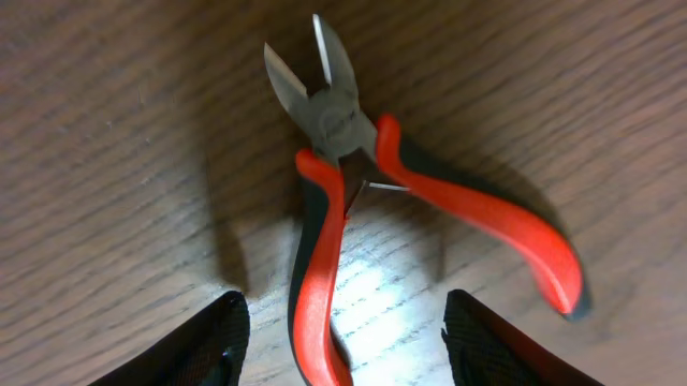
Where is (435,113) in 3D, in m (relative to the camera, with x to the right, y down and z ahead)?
(0.023, -0.019, 0.086)

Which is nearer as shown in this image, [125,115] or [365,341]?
[125,115]

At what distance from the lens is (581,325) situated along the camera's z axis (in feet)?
0.365

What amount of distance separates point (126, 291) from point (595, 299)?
5.59 inches

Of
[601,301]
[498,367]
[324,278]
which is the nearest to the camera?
[498,367]

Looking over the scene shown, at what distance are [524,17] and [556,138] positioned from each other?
0.103ft

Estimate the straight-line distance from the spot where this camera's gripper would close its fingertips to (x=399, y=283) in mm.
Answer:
21

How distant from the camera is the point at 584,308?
10.9cm

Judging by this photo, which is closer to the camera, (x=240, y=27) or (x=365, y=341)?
(x=240, y=27)

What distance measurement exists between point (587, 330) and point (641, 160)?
5.7 cm

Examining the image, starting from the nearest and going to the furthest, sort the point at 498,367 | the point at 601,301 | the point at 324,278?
the point at 498,367
the point at 324,278
the point at 601,301

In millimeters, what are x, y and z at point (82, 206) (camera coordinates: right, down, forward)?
(-68, 4, 90)

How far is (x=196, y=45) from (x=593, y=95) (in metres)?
0.096

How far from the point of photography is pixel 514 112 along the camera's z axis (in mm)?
87

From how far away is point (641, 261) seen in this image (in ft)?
0.340

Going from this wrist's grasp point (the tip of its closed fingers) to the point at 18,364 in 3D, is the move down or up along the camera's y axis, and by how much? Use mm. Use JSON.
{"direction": "down", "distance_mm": 18}

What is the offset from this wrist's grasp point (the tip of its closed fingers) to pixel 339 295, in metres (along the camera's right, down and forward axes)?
(0.000, -0.004, 0.008)

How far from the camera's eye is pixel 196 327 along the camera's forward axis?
2.78 inches

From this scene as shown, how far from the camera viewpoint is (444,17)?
79 millimetres

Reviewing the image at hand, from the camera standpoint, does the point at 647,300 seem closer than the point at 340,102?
No

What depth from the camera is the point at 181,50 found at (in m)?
0.079

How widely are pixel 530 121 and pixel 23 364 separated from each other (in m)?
0.164

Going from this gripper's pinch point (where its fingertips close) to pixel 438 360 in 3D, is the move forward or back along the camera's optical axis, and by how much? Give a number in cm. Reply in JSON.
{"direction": "forward", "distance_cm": 1.9}

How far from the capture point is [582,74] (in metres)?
0.084

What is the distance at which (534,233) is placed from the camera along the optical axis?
3.37 inches

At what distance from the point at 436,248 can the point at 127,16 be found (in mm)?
95

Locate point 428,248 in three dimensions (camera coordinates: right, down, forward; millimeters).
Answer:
(25, 16, 99)
